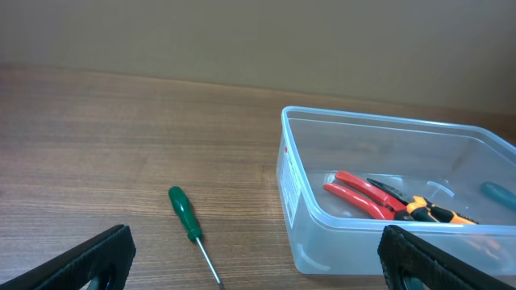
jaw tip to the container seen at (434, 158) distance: 409 mm.
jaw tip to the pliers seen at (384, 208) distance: 279 mm.
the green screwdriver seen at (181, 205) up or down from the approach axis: Down.
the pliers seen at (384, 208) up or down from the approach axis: Down.
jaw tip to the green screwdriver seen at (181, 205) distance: 210 mm.
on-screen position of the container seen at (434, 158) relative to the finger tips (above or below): Above.
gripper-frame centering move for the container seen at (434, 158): Right by 270 mm / down by 122 mm.
